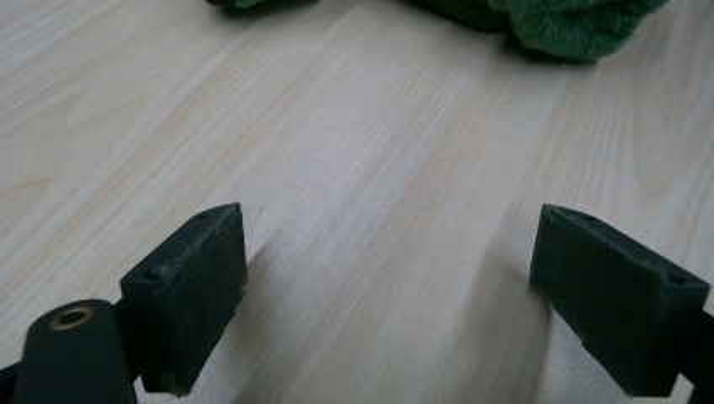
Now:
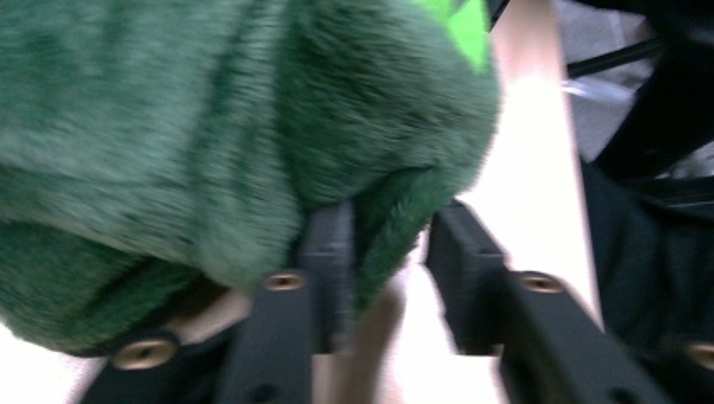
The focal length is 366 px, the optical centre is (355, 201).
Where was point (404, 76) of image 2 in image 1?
out of view
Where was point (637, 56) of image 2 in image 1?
out of view
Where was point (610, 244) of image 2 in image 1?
out of view
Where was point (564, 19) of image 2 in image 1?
out of view
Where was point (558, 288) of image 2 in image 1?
on the gripper
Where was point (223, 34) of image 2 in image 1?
out of view
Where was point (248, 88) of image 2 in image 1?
out of view
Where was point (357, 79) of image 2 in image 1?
out of view
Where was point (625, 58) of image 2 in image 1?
out of view
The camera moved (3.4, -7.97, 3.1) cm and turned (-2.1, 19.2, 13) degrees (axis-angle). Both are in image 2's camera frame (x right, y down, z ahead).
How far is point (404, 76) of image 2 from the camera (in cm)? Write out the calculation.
Match in image 1: out of view, so can't triangulate
Depth by eye ≈ 7.7 cm
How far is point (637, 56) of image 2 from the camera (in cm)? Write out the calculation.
Match in image 1: out of view, so can't triangulate
Depth by eye ≈ 93.8 cm
